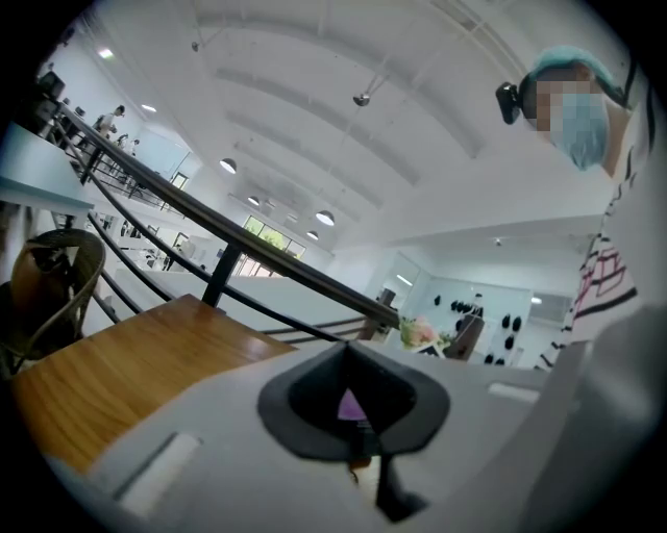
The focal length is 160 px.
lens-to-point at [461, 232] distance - 173cm
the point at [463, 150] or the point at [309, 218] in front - the point at [463, 150]
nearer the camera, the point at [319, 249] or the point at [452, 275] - the point at [452, 275]
